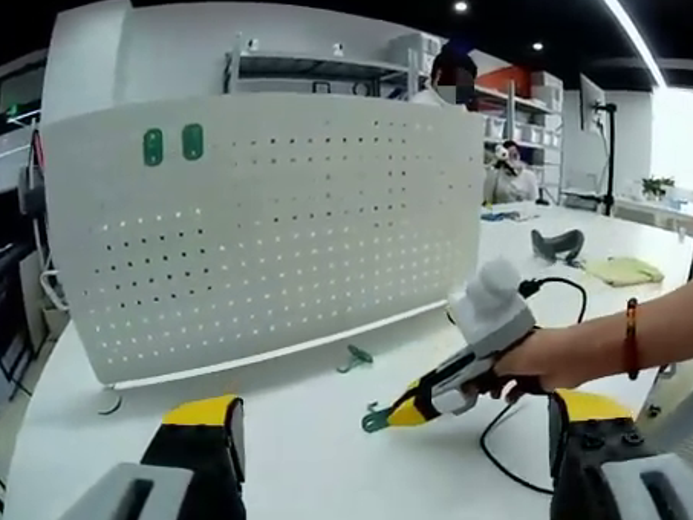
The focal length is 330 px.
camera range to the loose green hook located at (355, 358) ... 0.462 m
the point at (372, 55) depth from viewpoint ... 2.840 m
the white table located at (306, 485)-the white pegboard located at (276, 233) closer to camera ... the white table
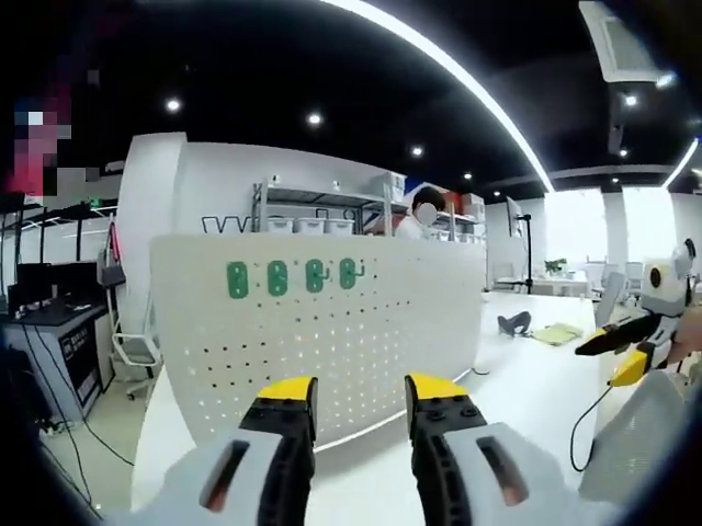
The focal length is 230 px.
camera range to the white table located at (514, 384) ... 0.455 m
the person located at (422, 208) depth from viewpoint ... 1.616 m
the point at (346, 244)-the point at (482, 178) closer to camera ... the point at (346, 244)
